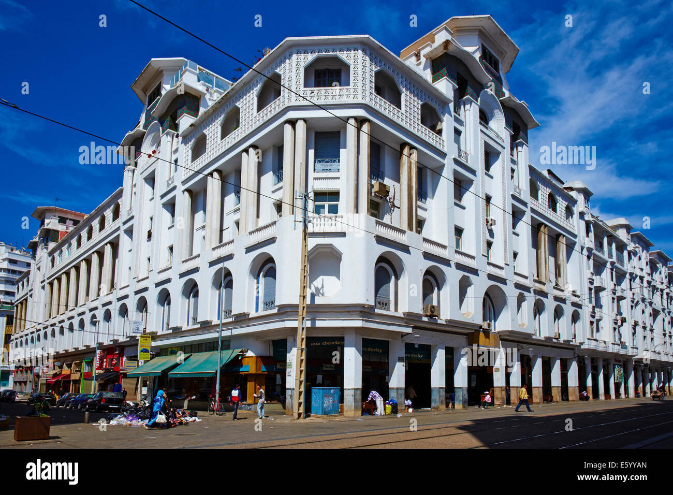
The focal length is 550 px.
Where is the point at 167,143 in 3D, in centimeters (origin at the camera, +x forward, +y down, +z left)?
(4284, -802, 1307)

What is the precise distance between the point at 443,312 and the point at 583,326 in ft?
78.5

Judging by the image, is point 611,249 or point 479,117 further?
point 611,249

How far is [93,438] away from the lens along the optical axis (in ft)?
57.0

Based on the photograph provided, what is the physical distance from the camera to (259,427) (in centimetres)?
1983

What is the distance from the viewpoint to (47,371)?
63.9 metres

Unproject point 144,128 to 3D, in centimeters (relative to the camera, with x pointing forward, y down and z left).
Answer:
(4838, -1037, 1679)

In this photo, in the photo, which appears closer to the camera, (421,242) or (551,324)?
(421,242)

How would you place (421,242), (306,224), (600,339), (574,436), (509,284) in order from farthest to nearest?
(600,339) > (509,284) > (421,242) > (306,224) > (574,436)

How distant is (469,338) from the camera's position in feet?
112

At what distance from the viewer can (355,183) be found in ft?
91.6

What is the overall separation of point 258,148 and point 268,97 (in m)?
3.20

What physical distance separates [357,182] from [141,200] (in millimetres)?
25763

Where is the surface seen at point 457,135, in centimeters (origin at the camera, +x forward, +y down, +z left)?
(3669, -742, -800)

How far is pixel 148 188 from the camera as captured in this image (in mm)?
47125

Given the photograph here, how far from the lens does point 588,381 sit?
165 feet

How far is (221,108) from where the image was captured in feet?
119

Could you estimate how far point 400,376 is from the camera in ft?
93.4

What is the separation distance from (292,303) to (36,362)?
5774 cm

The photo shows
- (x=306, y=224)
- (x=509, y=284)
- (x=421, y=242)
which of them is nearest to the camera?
(x=306, y=224)

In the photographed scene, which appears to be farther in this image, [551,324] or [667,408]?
[551,324]

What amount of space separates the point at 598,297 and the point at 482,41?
2907 cm

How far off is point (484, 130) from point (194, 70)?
72.8 ft
